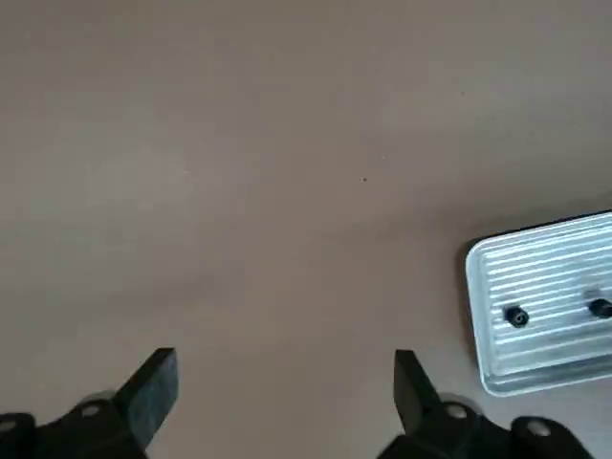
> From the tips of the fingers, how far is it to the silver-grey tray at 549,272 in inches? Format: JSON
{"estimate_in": 15.6}
